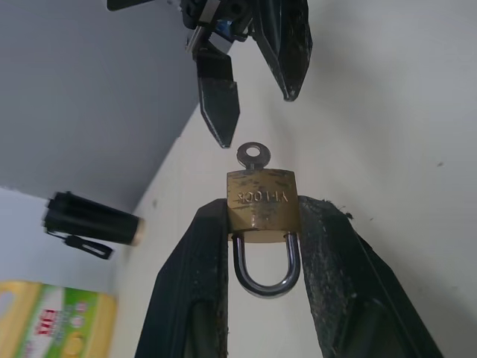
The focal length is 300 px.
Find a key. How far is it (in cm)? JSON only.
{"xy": [253, 156], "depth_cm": 11.6}
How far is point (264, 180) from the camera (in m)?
0.098
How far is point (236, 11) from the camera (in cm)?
17.7
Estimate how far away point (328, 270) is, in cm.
6.9
